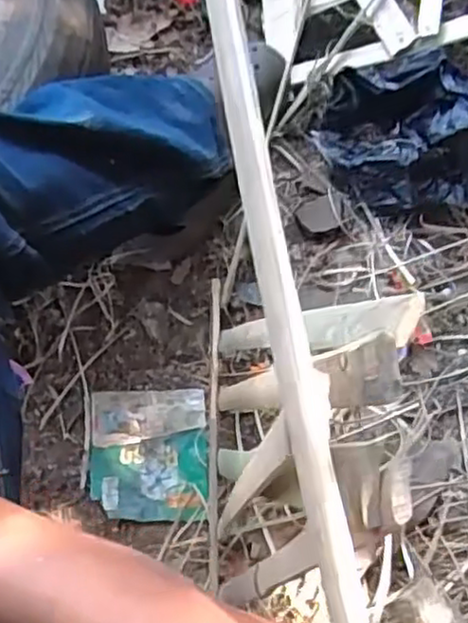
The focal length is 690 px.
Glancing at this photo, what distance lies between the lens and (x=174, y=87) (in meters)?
0.74

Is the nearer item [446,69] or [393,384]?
[393,384]

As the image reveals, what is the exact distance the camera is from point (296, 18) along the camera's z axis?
939mm

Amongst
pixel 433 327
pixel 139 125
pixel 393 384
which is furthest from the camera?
pixel 433 327

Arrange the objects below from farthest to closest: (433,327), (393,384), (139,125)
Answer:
(433,327) > (139,125) > (393,384)

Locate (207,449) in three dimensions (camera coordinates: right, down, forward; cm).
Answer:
(-2.7, 14.4, 70.8)

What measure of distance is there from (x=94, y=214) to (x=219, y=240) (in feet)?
0.77

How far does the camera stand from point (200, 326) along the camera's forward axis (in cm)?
76.3

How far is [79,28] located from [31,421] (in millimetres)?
398

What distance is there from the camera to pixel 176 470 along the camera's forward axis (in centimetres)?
70.0

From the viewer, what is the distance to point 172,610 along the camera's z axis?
0.22 metres

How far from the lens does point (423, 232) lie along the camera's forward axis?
790 millimetres

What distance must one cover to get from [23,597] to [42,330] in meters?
0.58

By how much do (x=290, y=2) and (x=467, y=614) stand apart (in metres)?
0.76

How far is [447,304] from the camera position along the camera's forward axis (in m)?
0.76

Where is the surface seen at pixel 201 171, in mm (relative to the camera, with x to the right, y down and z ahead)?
(-32, -136, 714)

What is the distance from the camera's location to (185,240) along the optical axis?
2.593 ft

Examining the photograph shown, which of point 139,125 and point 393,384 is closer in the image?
point 393,384

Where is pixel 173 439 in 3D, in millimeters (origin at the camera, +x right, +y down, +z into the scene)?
(-62, 134, 711)

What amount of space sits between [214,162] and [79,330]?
0.752ft

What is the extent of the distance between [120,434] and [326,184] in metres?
0.37

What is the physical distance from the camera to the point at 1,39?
0.68 metres
